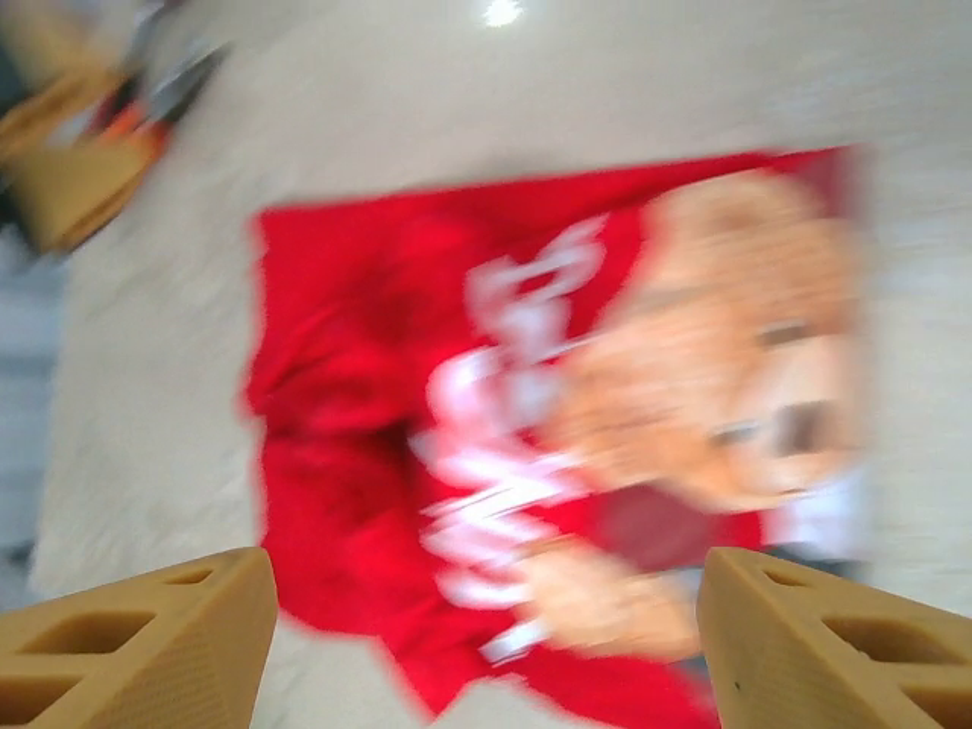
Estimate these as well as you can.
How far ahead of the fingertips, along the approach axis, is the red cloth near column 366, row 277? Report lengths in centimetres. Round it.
23
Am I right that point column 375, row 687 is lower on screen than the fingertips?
yes
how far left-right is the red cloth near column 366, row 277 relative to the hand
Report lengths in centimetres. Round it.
6 to the left
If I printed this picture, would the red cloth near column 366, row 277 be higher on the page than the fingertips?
yes
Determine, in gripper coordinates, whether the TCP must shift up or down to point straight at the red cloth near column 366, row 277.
down
